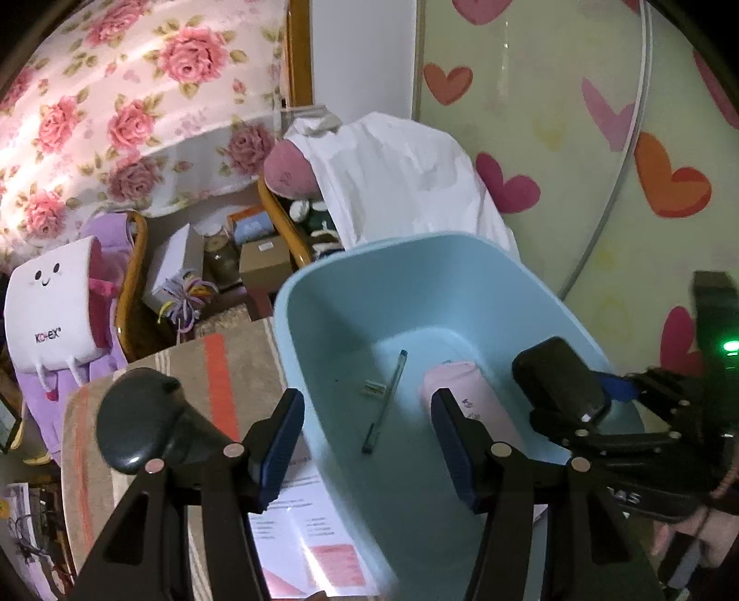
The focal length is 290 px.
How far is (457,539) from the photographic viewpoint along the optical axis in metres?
0.206

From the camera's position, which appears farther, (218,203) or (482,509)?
(218,203)

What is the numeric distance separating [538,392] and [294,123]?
0.773 meters

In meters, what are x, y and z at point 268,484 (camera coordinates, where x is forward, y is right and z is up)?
(0.066, -0.029, -0.053)

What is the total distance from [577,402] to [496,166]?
0.751 m

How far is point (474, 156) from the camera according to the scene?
757 mm

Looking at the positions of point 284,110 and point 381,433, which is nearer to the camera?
point 381,433

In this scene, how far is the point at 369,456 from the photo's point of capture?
0.273 metres

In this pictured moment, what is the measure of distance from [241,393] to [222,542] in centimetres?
33.0

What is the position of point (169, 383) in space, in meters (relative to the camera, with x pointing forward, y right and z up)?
(0.125, -0.111, -0.044)

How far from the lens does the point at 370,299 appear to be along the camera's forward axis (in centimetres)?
32.0

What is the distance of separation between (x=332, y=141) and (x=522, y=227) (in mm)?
544

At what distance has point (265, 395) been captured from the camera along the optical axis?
333 mm

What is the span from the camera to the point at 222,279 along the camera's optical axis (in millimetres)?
807

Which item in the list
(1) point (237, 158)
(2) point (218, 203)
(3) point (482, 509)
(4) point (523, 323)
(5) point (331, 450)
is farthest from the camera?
(2) point (218, 203)

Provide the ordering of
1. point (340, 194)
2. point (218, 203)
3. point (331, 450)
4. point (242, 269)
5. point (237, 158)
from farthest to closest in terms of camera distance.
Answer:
point (218, 203)
point (237, 158)
point (242, 269)
point (340, 194)
point (331, 450)

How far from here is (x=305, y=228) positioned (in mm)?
685

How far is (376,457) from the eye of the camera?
0.272 metres

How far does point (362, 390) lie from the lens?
32.4 centimetres

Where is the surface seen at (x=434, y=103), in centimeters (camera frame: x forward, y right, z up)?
(80.4, 22.7, 69.4)

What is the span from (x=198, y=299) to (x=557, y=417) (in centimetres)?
65.1

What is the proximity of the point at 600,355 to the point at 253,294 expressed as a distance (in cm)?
68.2

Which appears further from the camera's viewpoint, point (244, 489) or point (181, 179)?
point (181, 179)
